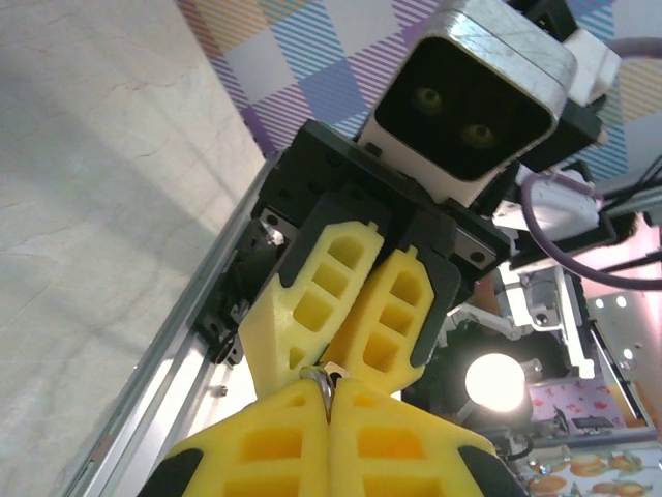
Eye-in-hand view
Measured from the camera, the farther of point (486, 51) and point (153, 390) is point (153, 390).
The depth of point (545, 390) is 142.6 inches.
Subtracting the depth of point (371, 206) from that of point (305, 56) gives 19.0 inches.
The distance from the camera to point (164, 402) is 13.2 inches.
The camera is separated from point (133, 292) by 13.4 inches.
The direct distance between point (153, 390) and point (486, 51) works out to 13.1 inches.
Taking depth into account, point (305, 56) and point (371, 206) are 22.2 inches apart.
